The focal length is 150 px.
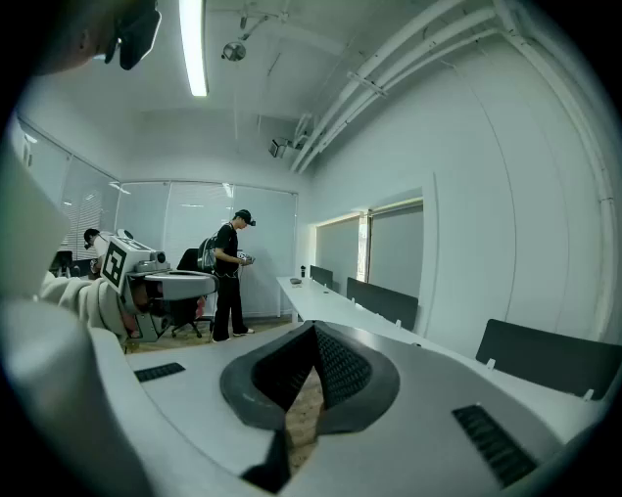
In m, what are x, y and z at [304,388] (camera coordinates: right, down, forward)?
(-0.068, 1.282, 1.047)

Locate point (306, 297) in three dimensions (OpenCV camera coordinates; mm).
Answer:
(-53, 533, 1550)

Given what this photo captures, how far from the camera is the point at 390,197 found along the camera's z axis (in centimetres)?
115.9

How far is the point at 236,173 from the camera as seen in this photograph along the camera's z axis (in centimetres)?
230.5

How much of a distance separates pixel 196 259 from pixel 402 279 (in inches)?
105.43

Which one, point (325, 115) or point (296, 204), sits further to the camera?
point (296, 204)

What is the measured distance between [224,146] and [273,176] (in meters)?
1.08

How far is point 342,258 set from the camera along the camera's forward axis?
79.16 inches

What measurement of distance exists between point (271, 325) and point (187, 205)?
2.42 meters

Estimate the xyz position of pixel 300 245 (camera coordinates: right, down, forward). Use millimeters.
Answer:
(-202, -64, 2772)

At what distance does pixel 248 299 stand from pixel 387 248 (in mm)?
2310

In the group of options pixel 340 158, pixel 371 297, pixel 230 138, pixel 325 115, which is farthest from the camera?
pixel 230 138

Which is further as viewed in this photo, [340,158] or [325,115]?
[340,158]

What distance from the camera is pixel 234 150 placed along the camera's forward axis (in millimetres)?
2243

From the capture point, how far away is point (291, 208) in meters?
2.71

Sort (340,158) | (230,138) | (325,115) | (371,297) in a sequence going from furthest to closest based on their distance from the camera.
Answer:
1. (230,138)
2. (340,158)
3. (325,115)
4. (371,297)

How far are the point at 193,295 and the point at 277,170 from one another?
289.6 centimetres

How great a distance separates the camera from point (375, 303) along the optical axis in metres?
1.12

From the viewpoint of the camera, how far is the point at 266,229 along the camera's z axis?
2.55 metres

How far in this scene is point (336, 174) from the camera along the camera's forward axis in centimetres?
200.7

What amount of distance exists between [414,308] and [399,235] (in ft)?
2.32

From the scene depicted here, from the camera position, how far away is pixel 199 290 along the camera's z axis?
18.2 cm
